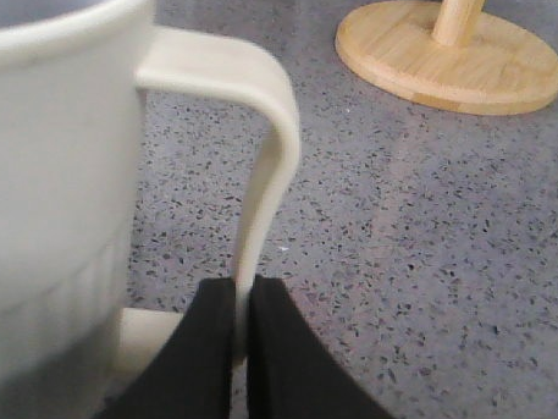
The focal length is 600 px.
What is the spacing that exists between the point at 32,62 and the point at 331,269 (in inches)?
6.53

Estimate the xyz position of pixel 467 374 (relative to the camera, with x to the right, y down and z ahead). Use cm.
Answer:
(5.7, 5.0, 19.1)

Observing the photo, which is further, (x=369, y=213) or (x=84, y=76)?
(x=369, y=213)

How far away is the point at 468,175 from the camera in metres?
0.28

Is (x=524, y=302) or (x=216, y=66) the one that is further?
(x=524, y=302)

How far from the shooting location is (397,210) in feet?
0.81

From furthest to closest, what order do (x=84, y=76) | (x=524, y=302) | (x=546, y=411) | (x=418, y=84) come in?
(x=418, y=84), (x=524, y=302), (x=546, y=411), (x=84, y=76)

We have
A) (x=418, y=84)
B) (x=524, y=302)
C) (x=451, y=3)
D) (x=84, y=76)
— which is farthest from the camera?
(x=451, y=3)

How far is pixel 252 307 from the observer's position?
0.10 metres

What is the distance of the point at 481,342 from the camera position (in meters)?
0.20

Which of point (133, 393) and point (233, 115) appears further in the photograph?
point (233, 115)

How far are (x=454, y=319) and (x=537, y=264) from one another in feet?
0.16

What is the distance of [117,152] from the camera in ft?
0.28

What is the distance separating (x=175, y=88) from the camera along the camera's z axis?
84 millimetres

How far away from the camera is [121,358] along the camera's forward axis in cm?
12.9

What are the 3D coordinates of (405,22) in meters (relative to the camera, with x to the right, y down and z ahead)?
(0.079, -0.117, 0.377)

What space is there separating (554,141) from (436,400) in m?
0.18

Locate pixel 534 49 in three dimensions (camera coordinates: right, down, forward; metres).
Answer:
(0.152, -0.096, 0.370)

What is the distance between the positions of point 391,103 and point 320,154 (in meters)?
0.07

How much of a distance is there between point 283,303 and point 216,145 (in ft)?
0.57

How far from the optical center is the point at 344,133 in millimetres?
288

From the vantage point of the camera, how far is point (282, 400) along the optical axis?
0.07 metres

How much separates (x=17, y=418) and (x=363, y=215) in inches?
6.58
